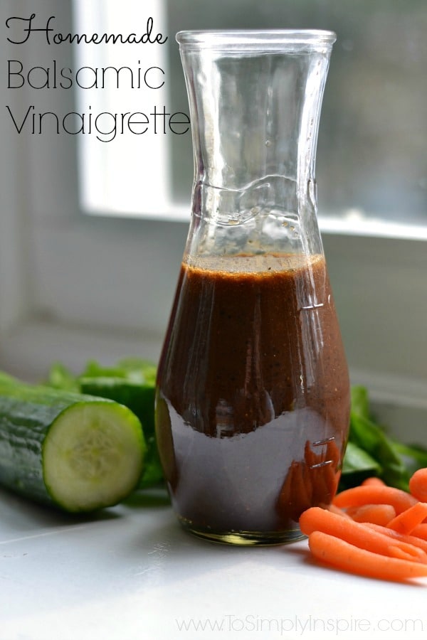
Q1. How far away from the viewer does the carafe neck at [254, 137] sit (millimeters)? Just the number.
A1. 490

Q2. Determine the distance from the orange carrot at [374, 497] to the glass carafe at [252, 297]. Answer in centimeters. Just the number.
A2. 9.5

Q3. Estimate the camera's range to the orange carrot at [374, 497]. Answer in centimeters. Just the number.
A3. 52.0

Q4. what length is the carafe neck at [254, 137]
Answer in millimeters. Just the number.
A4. 80

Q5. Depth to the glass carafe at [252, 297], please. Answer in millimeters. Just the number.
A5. 489

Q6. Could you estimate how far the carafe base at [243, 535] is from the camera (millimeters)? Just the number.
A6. 504

